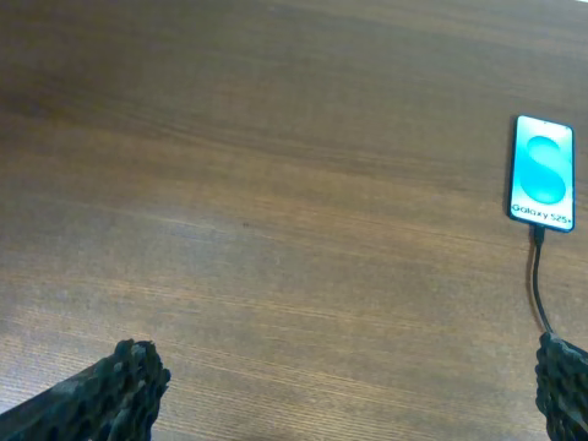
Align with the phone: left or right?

right

